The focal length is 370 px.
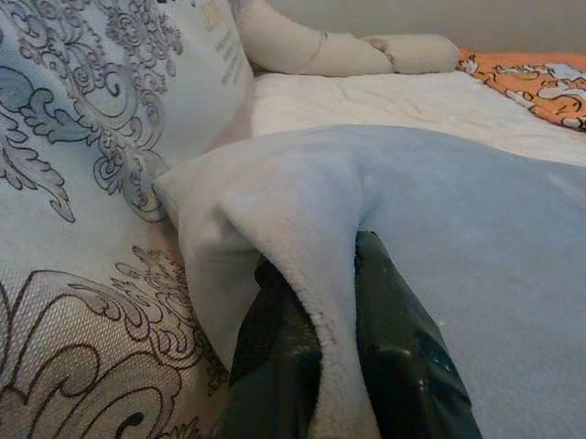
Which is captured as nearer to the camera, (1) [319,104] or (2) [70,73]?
(2) [70,73]

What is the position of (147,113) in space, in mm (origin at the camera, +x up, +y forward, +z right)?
(103, 357, -142)

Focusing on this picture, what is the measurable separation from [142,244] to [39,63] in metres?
0.13

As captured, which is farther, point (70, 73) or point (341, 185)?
point (70, 73)

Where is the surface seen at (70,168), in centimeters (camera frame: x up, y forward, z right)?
(3.1, 21.9, -13.3)

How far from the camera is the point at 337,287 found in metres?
0.06

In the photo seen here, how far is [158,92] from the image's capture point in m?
0.40

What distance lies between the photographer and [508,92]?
1.01m

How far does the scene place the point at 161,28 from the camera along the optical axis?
0.43 m

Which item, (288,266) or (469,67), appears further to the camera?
(469,67)

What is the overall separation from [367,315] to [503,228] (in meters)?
0.09

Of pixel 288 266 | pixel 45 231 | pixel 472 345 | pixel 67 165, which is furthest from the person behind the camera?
pixel 67 165

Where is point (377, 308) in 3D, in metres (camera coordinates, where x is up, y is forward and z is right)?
(-0.015, 0.063, 0.014)

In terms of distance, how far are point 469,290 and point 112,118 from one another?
11.11 inches

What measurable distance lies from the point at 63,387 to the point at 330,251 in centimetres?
8.1

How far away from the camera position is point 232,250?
8.9cm

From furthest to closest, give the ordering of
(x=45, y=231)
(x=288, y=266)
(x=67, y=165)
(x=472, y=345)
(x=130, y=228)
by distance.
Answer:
(x=130, y=228)
(x=67, y=165)
(x=45, y=231)
(x=472, y=345)
(x=288, y=266)

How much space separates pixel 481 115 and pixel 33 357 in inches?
39.04

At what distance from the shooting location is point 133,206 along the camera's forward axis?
28.2 centimetres

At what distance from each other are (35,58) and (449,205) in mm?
237

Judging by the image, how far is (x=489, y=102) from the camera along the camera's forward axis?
96.7 cm

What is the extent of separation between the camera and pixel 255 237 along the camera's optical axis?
6.8 cm

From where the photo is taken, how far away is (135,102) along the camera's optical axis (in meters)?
0.34
